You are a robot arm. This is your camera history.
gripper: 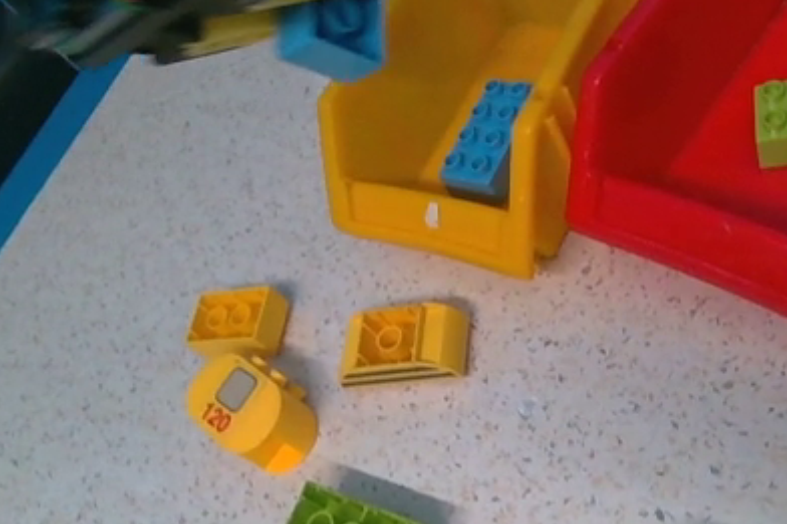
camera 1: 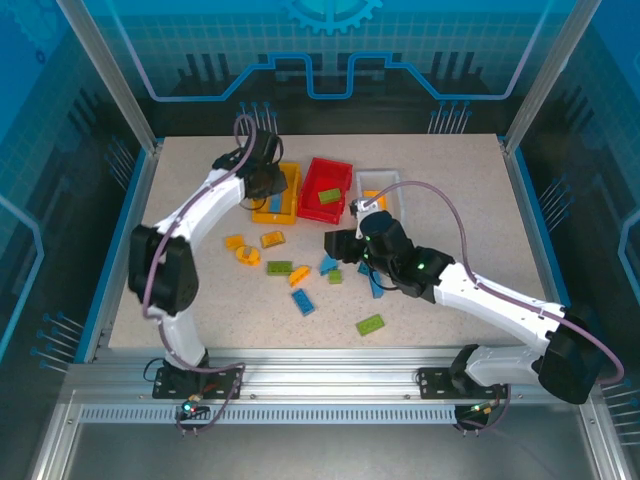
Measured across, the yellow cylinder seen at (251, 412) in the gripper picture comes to 0.04 m.
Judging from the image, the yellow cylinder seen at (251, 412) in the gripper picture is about 0.07 m long.
